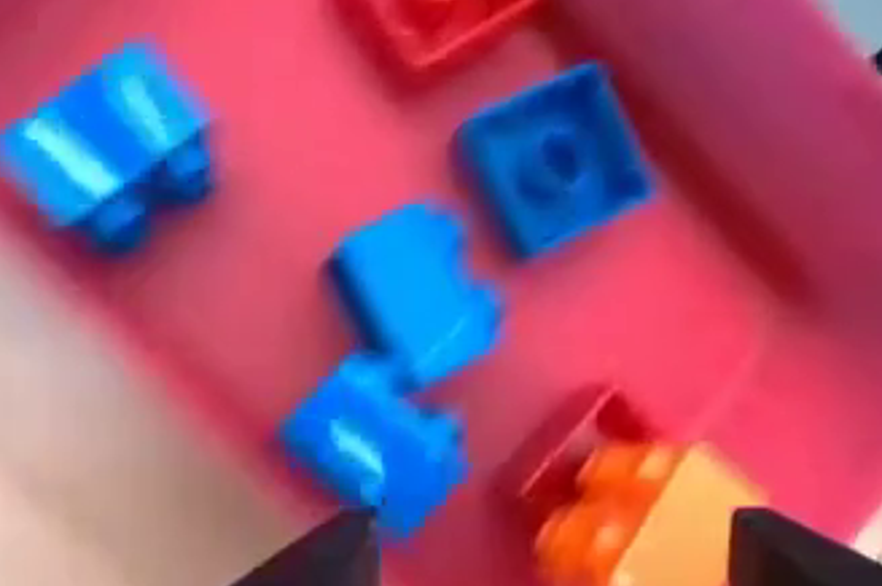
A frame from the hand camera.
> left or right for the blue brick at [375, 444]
left
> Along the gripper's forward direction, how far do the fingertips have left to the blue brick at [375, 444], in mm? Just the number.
53
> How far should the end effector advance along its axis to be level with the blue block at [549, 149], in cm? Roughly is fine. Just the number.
9
